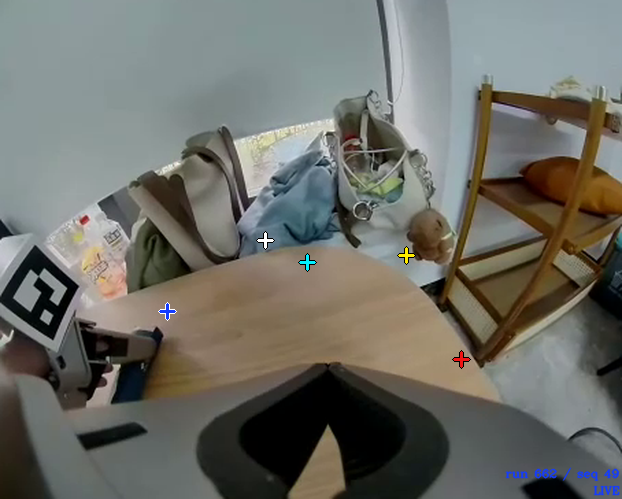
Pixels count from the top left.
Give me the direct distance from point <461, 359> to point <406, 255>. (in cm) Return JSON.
{"value_cm": 43.4}
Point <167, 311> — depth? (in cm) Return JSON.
{"value_cm": 28.5}
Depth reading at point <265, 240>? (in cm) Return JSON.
{"value_cm": 36.4}
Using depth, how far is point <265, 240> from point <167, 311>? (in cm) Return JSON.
{"value_cm": 19.8}
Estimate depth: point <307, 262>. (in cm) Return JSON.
{"value_cm": 30.8}
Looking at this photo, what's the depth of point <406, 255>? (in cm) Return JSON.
{"value_cm": 55.1}
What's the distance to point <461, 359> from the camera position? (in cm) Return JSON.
{"value_cm": 14.7}
